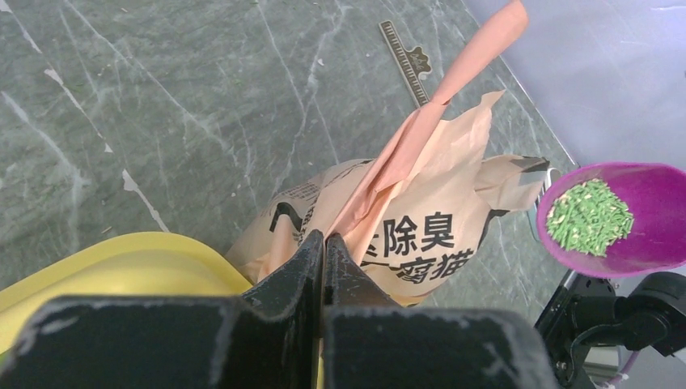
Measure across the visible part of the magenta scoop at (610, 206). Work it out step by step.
Physical span ~ 6.2 cm
Edge pixels: (610, 163), (610, 278)
Apparent span = 278 - 163 = 115 px
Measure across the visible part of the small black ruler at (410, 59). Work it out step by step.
Physical span ~ 4.0 cm
Edge pixels: (399, 65), (424, 53)
Apparent span = sqrt((424 - 399)**2 + (65 - 53)**2) = 28 px
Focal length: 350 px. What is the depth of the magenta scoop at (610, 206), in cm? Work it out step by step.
Distance from the camera = focal length * physical span / apparent span = 350 * 6.2 / 115 = 18.9 cm
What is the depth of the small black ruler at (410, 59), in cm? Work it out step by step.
Distance from the camera = focal length * physical span / apparent span = 350 * 4.0 / 28 = 50.0 cm
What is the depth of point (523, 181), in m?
0.182
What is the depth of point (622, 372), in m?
0.504
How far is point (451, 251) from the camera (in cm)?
21.6
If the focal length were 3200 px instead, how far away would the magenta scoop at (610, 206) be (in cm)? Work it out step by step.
Distance from the camera = focal length * physical span / apparent span = 3200 * 6.2 / 115 = 172.5 cm
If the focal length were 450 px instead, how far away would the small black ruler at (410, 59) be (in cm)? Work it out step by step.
Distance from the camera = focal length * physical span / apparent span = 450 * 4.0 / 28 = 64.3 cm
